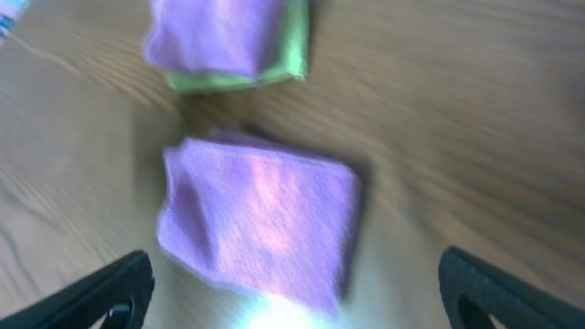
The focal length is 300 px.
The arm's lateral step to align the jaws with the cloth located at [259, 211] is 2.4 cm left.
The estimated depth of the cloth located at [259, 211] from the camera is 22.8 cm.
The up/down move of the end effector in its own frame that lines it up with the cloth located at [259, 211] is 5.7 cm down.
